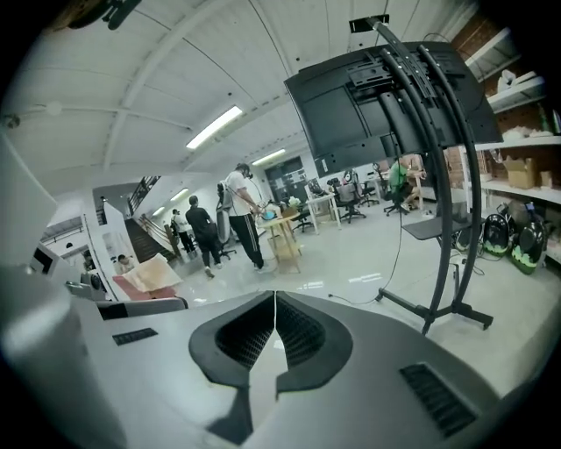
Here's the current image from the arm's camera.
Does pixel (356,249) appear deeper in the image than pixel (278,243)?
no

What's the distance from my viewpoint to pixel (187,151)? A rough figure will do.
2.6 m

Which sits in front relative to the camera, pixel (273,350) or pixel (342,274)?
pixel (273,350)

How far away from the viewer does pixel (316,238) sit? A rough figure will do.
2.6 m

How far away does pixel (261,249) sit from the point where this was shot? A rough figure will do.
3.0 m

